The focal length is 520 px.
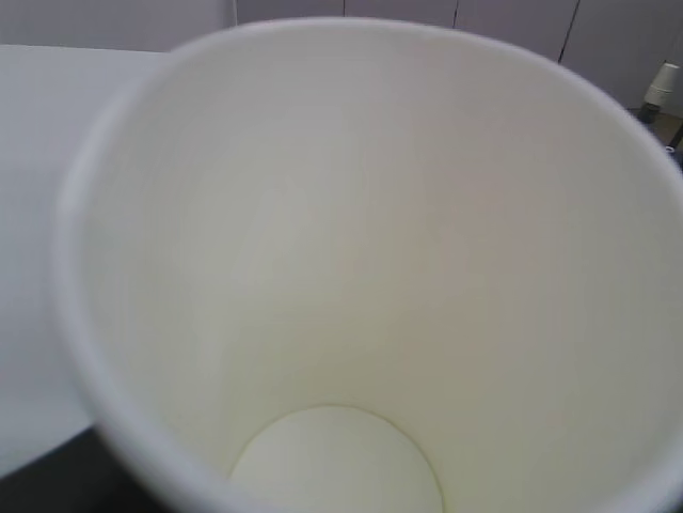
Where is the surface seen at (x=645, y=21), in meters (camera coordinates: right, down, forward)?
(0.923, -0.660, 1.610)

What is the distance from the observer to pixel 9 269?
27.1cm

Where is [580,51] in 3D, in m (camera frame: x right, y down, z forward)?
(0.752, -0.591, 1.672)

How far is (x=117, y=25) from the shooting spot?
596mm

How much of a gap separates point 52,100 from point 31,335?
9.52 inches

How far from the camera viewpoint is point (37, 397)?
21.7cm

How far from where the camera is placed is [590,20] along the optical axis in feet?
5.230

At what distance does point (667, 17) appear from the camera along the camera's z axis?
160.3cm

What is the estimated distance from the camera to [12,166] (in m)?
0.341

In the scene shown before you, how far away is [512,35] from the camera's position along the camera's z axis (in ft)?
5.252

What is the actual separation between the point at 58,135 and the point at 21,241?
0.116 meters

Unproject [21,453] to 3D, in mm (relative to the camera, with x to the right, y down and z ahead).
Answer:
(-120, 80, 198)

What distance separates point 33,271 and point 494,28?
1.579 meters

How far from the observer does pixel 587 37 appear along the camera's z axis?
163.6cm

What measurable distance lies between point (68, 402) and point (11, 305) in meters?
0.069

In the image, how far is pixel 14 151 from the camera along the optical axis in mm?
355
